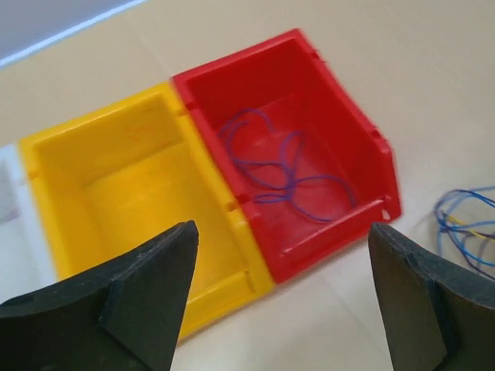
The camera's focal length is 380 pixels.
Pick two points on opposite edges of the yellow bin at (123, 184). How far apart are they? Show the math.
True size ≈ 12.1 cm
Edge pixels: (54, 257), (228, 186)
Size in the image = √((228 - 54)² + (257 - 186)²) = 188 px
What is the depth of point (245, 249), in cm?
26.3
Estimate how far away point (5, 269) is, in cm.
31.1
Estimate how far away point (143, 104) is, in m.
0.294
